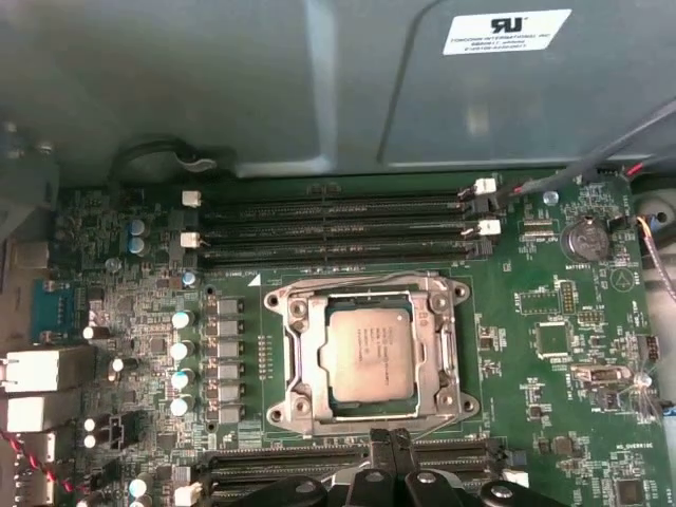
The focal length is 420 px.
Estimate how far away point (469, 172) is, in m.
0.22
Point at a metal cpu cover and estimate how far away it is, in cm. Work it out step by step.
Position in the image: (420, 349)
Edges: (285, 356), (456, 350)
Size in the image = sqrt((456 - 285)^2 + (356 - 350)^2) = 171 px
Actual size: about 8.2 cm
Depth = focal length * actual size / size in the image = 420 * 8.2 / 171 = 20.1 cm
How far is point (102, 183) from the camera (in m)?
0.22
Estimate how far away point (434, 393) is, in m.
0.20
